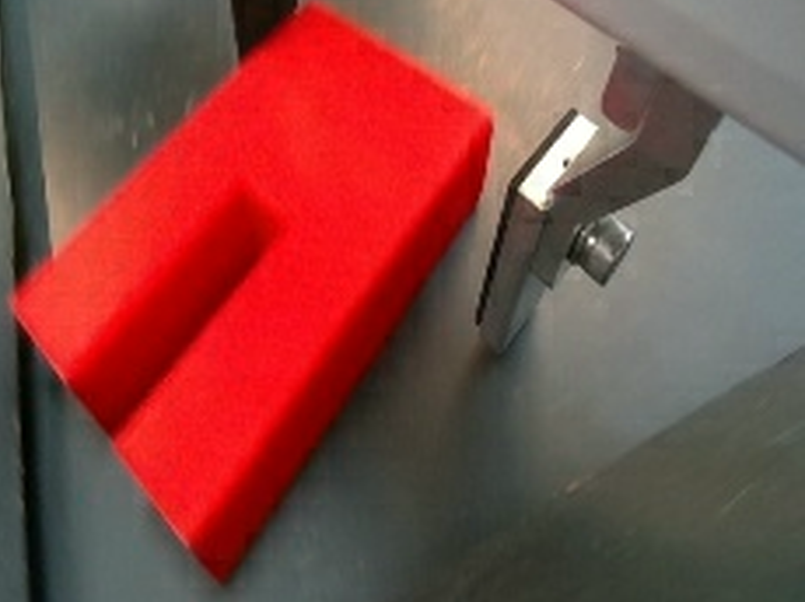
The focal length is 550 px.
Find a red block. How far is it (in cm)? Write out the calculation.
Position in the image: (218, 313)
Edge pixels: (120, 189), (373, 358)
Size in the image = sqrt((373 - 120)^2 + (358 - 189)^2) = 304 px
Physical size: about 7.3 cm
Distance from the camera = focal length * physical size / size in the image = 550 * 7.3 / 304 = 13.2 cm
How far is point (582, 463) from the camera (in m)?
0.120
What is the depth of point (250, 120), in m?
0.147
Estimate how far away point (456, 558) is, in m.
0.114
